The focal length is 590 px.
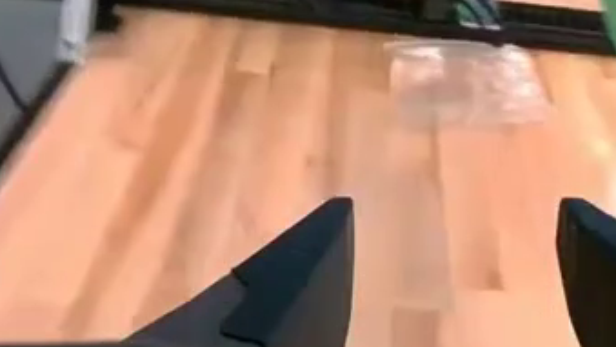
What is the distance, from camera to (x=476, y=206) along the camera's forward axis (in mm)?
493

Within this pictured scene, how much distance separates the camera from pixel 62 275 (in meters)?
0.451

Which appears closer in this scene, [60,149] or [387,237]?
[387,237]

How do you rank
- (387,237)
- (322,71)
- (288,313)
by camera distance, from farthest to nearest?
(322,71) → (387,237) → (288,313)

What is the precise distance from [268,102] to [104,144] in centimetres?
14.9

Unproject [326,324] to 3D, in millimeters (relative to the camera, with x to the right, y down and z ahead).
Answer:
(3, 21, 85)

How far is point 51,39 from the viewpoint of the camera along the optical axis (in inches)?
25.41

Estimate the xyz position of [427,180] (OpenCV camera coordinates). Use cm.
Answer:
(10.8, 0.7, 51.5)

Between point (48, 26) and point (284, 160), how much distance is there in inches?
12.64

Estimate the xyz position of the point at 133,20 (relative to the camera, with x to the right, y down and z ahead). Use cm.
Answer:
(-18.9, -17.0, 67.4)

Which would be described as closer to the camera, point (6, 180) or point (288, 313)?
point (288, 313)

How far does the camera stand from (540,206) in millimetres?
493

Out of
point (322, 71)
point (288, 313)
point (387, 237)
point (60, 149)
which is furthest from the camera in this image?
point (322, 71)

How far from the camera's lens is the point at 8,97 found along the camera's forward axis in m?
0.587

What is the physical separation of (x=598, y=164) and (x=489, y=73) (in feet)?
0.515

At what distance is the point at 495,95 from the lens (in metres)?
0.592

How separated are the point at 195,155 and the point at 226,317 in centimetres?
47.6

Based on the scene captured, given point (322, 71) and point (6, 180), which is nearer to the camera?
point (6, 180)

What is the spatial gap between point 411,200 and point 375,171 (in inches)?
1.75

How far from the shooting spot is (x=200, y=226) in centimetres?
48.1

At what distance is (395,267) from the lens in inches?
17.83

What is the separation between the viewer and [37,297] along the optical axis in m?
0.439
